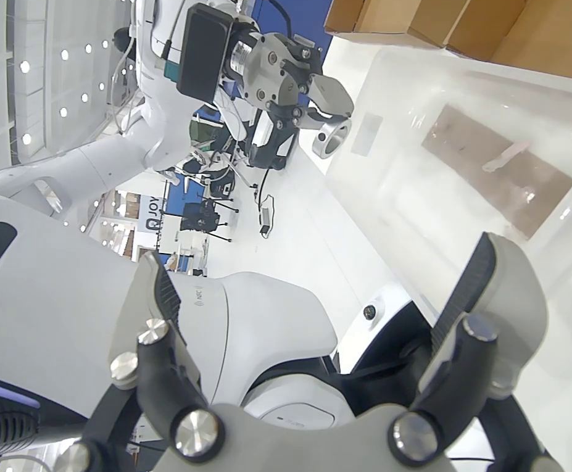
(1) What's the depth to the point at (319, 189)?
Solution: roughly 207.3 cm
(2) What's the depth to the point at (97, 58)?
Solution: roughly 566.2 cm
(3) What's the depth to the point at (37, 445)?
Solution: roughly 30.8 cm
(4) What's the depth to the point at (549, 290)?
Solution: roughly 23.8 cm
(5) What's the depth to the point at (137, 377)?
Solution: roughly 7.9 cm
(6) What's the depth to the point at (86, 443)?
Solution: roughly 6.7 cm
